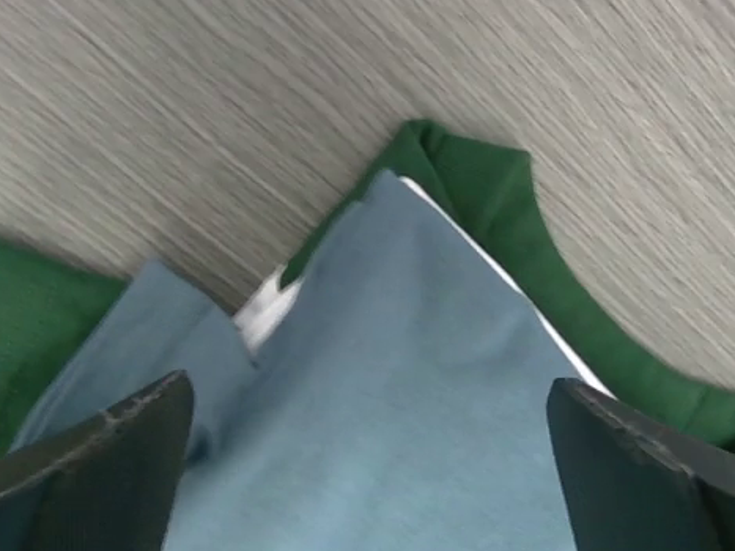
Query: Work out which of the spot at 74,161 and the spot at 46,484 is closer to the camera.
Result: The spot at 46,484
Query: What's the distance to the spot at 342,114 from the camera position? Use centimeters.
Result: 19.9cm
Query: What distance is the spot at 439,296 from the camera at? Use centimeters.
Result: 19.0cm
Query: Camera-to-spot at 554,221 range? Use centimeters.
Result: 21.9cm
Query: How far is it from the spot at 342,114 over to the spot at 389,207? Use centimeters.
Result: 3.3cm
Query: What's the range from the camera to the spot at 603,140? Use centimeters.
Result: 21.6cm
Query: Could you estimate how far the spot at 389,207 is from the camera? Use centimeters.
Result: 19.7cm
Query: I need the actual distance from the spot at 439,296 to the spot at 74,161, not the on-screen one. Use centimeters.
Result: 11.7cm
